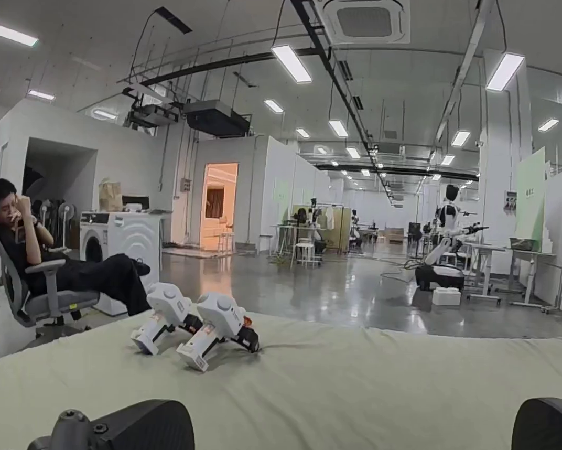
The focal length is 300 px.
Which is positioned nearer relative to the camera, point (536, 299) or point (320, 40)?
point (536, 299)

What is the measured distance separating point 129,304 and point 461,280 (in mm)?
3725

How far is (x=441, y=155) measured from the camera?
22.291 feet

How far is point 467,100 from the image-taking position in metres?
5.639

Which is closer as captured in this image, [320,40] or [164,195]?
[320,40]

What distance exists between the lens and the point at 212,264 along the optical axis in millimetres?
5633

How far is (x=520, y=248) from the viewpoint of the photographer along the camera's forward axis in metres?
2.846

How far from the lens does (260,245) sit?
7.166 m

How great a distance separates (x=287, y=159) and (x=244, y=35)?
342.7 centimetres

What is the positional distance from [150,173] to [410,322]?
286.01 inches

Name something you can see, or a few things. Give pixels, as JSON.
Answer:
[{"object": "person", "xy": [31, 245]}]

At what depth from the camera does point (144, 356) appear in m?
0.704

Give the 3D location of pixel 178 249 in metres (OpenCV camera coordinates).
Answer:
(-2.501, 0.549, 7.025)

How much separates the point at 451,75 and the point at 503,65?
2.798 m

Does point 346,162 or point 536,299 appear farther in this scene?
point 346,162

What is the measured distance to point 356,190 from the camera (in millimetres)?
7494

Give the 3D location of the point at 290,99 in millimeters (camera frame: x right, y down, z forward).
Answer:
(121, -3407, 7719)

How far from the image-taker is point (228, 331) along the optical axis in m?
0.744
